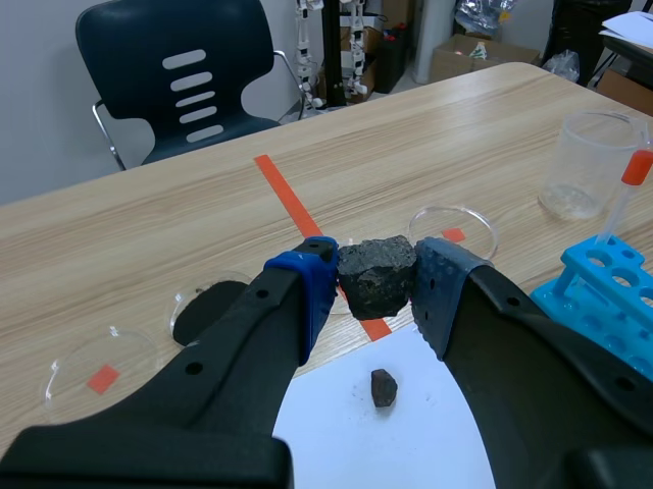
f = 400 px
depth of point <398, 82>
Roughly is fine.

247 centimetres

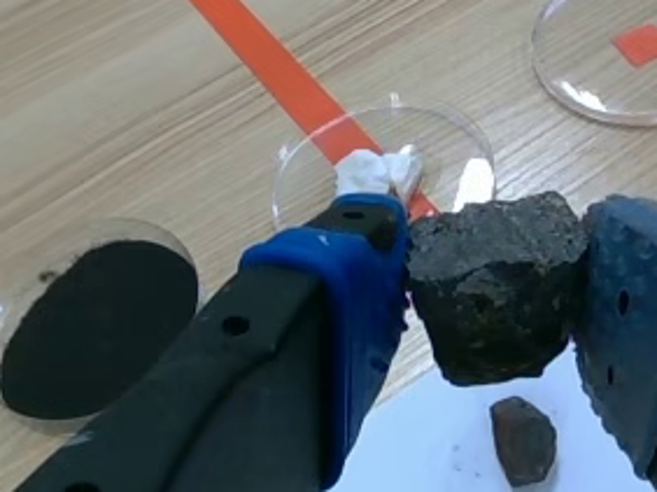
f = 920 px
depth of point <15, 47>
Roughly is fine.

47 centimetres

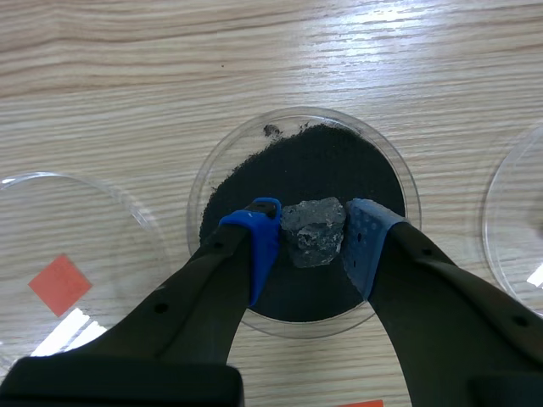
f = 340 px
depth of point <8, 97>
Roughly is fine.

14 centimetres

